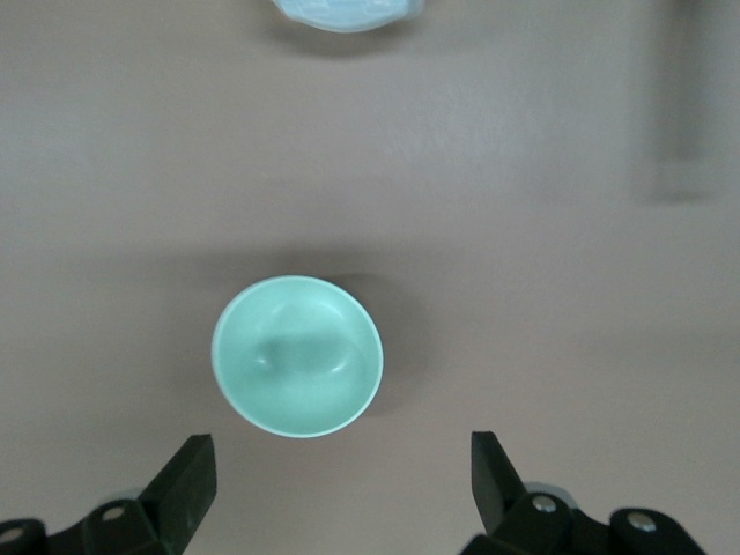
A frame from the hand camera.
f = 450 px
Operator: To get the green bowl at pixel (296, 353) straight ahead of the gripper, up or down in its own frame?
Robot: Down
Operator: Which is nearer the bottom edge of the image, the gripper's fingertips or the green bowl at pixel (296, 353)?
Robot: The gripper's fingertips
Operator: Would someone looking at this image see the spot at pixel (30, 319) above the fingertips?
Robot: Yep
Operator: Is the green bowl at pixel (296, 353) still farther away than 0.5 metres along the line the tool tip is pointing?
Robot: Nope
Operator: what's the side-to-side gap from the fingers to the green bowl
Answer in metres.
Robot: Left by 0.055 metres
